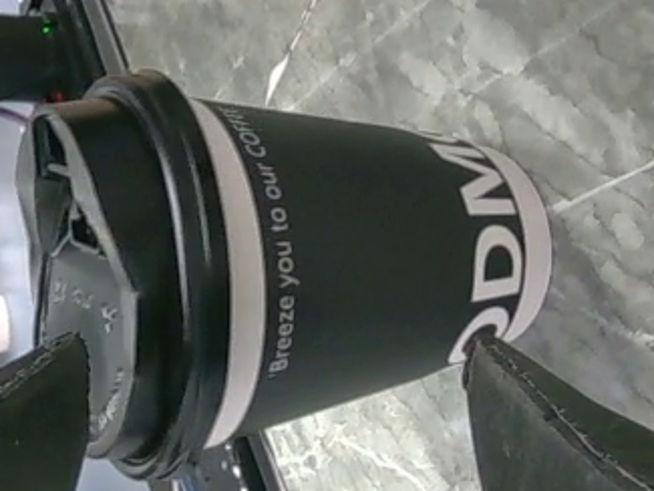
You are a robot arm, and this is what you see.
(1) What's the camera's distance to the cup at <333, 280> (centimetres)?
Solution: Depth: 16 cm.
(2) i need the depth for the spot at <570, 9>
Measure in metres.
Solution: I'd estimate 0.20 m.
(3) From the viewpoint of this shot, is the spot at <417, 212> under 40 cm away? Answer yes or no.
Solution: Yes
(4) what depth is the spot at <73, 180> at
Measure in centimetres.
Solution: That's 15 cm.
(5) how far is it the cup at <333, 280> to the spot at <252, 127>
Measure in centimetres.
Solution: ~4 cm
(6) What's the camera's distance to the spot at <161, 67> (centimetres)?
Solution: The depth is 43 cm.
